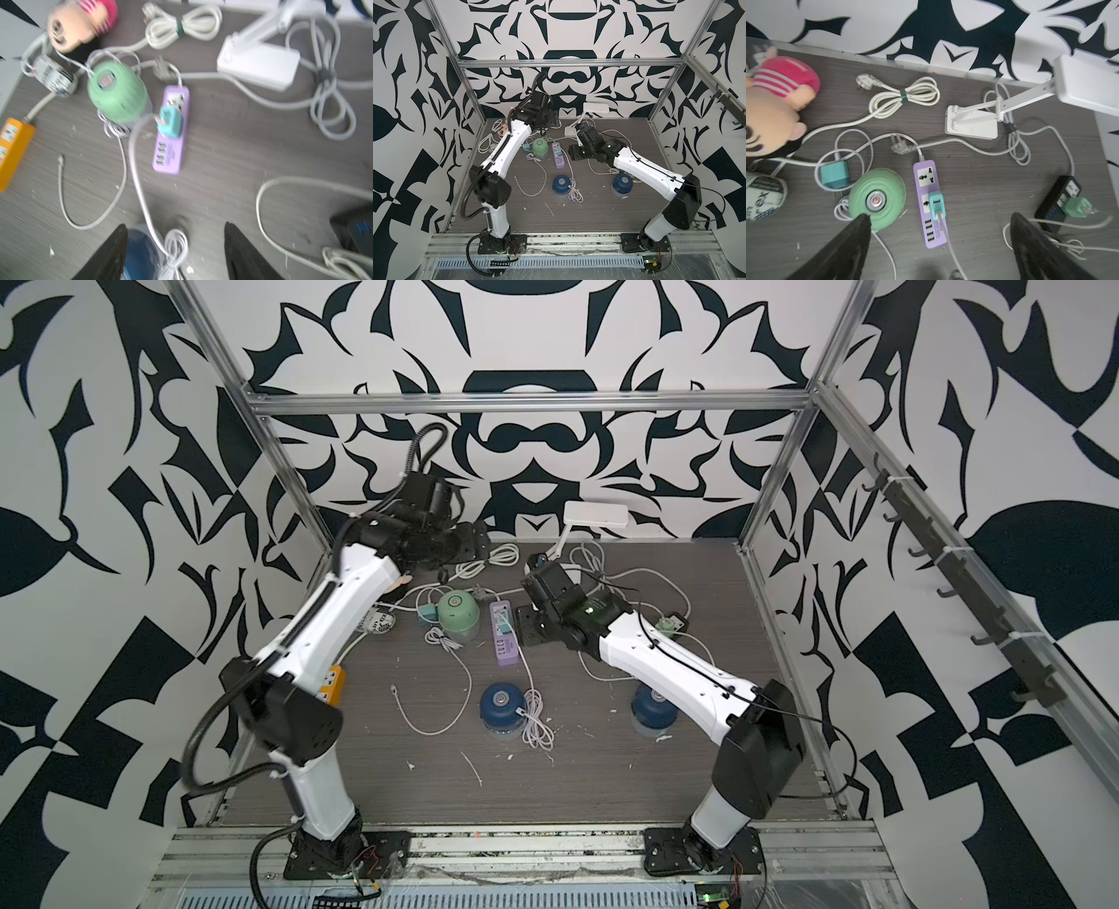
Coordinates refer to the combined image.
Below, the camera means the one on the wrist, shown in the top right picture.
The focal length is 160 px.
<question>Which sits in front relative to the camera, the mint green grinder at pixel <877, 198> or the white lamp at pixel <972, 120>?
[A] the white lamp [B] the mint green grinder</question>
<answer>[B]</answer>
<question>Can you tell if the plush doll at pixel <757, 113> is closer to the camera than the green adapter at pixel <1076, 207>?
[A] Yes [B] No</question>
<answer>[A]</answer>
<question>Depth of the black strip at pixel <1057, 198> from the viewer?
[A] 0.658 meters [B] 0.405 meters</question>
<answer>[B]</answer>
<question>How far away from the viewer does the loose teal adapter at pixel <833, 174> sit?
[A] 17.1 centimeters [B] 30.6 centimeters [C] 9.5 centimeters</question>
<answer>[B]</answer>
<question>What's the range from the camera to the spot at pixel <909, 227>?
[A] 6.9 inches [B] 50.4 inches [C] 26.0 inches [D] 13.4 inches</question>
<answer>[D]</answer>
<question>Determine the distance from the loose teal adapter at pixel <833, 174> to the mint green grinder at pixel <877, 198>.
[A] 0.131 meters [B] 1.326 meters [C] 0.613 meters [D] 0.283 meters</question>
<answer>[A]</answer>
